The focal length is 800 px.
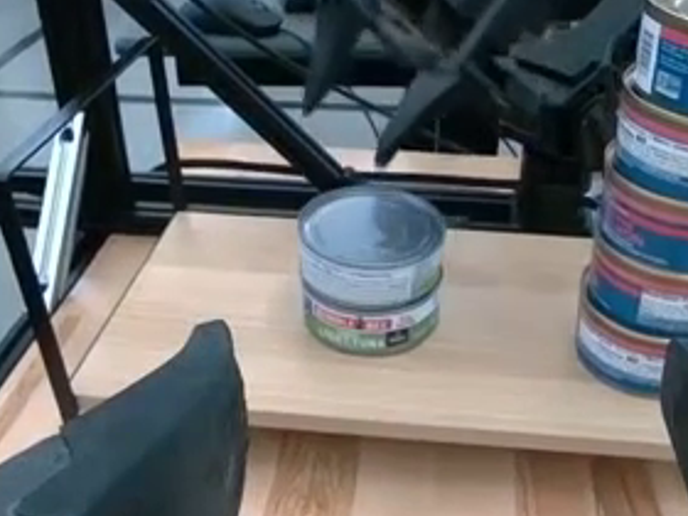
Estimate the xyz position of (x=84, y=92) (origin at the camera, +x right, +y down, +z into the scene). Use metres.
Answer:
(-0.177, -0.114, 0.552)

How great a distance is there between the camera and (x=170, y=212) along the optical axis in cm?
65.7

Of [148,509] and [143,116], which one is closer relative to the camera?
[148,509]

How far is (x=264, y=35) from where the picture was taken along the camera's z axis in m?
0.868

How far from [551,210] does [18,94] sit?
3.123 metres

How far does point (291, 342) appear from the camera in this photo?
18.88 inches

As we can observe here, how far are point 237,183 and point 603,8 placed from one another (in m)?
0.322

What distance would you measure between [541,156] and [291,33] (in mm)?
403

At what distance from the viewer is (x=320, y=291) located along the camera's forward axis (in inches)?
17.88

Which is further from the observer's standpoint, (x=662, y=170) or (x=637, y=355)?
(x=637, y=355)

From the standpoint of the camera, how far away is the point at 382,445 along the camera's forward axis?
0.471m

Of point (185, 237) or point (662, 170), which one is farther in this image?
point (185, 237)

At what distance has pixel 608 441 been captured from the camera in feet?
1.343

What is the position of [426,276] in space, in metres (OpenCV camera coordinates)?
(0.046, 0.010, 0.440)

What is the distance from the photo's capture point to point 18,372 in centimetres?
53.0

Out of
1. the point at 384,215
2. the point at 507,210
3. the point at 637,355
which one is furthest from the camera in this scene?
the point at 507,210

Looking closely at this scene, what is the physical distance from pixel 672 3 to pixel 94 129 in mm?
435

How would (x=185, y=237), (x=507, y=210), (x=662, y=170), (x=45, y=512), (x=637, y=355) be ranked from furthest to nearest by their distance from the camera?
(x=507, y=210) → (x=185, y=237) → (x=637, y=355) → (x=662, y=170) → (x=45, y=512)

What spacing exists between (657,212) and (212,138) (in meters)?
0.514

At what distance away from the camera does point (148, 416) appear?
0.080 meters

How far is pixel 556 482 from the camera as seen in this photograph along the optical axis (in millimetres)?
444

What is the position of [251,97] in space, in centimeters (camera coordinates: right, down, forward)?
(-6.6, -11.8, 58.3)

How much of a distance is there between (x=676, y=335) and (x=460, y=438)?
0.409 feet
